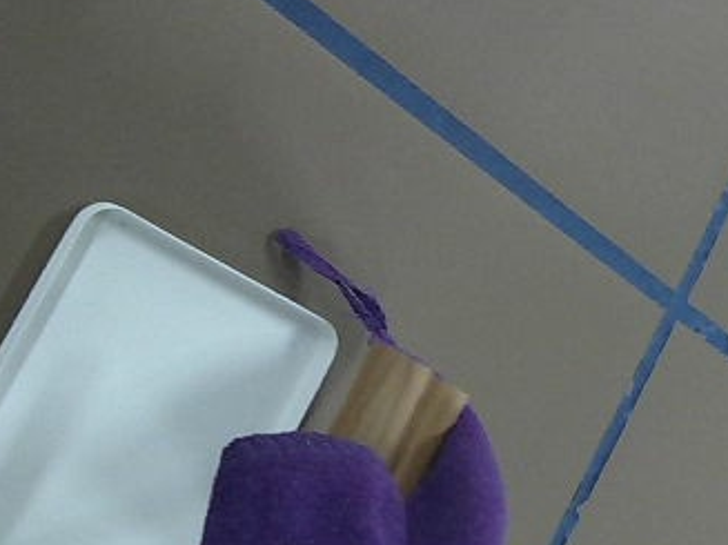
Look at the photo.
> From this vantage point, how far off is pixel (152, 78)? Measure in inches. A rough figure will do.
~13 in
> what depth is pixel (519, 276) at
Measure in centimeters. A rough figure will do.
~43 cm
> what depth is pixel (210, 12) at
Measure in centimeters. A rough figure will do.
~33 cm
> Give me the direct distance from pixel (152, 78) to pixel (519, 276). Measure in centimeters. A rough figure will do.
~18 cm
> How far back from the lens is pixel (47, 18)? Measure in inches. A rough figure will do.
~12 in
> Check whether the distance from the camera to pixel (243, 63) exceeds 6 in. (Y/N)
Y
